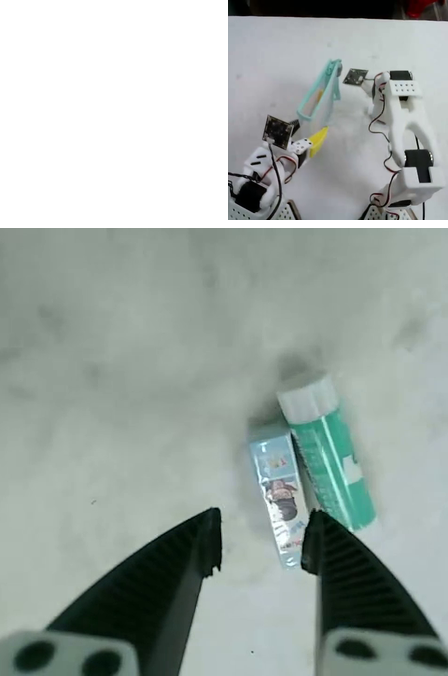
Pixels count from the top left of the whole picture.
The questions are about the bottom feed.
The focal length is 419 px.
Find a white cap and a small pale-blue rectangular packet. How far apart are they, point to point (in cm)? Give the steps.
White cap: at (309, 399), depth ≈ 14.8 cm
Small pale-blue rectangular packet: at (279, 499), depth ≈ 16.2 cm
Offset in the image plane ≈ 3.8 cm
Depth offset = 16.2 − 14.8 = 1.4 cm
Total distance = √(offset in the image plane² + depth offset²) = √(3.8² + 1.4²) = 4.0 cm
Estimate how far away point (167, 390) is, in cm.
16.0
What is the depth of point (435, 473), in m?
0.176
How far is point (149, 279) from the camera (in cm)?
14.6
